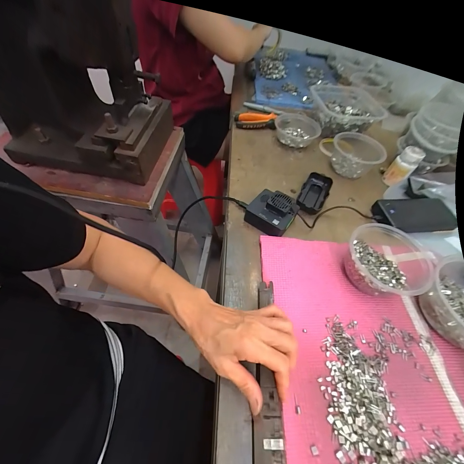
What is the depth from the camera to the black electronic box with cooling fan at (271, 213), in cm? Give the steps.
Edges: (253, 199), (291, 223)
True span across the view ≈ 8.2 cm
Span in pixels = √((291 − 253)² + (223 − 199)²) = 45 px
Focal length ≈ 230 px
Depth = focal length × true span / span in pixels = 230 × 8.2 / 45 = 41.9 cm
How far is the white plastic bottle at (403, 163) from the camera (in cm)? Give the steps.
Edges: (419, 148), (385, 184)
True span across the view ≈ 11.1 cm
Span in pixels = √((419 − 385)² + (184 − 148)²) = 50 px
Depth = focal length × true span / span in pixels = 230 × 11.1 / 50 = 51.1 cm
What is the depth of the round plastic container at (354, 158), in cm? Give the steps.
Edges: (330, 156), (387, 156)
True span across the view ≈ 13.3 cm
Span in pixels = 387 − 330 = 57 px
Depth = focal length × true span / span in pixels = 230 × 13.3 / 57 = 53.7 cm
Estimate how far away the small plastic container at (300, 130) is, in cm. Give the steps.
Edges: (275, 130), (321, 130)
True span across the view ≈ 11.9 cm
Span in pixels = 321 − 275 = 46 px
Depth = focal length × true span / span in pixels = 230 × 11.9 / 46 = 59.5 cm
